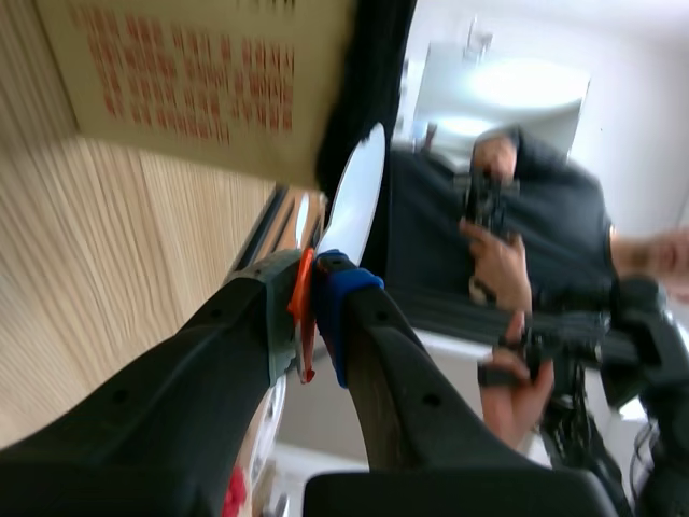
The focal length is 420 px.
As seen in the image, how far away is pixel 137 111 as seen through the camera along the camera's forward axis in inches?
5.78

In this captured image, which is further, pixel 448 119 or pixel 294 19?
pixel 448 119

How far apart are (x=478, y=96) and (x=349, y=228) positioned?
2.646 meters

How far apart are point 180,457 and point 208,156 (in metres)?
0.114

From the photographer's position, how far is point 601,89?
2275 millimetres

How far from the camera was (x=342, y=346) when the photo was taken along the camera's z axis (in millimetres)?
94

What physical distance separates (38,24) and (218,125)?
0.205 ft

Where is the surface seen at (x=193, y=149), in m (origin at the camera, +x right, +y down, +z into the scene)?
(-0.057, -0.039, 0.152)

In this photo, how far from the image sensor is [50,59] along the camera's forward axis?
0.139 metres

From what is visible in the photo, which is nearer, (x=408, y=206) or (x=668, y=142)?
(x=408, y=206)

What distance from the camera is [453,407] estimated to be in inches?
2.46

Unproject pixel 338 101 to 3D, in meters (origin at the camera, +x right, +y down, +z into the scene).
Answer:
(-0.004, -0.045, 0.123)

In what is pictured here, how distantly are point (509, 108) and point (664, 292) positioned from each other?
1.961m

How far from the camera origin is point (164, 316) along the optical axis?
0.864ft

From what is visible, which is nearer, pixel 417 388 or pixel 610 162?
pixel 417 388

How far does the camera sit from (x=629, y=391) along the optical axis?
0.736 m

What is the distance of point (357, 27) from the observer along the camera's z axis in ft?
0.358

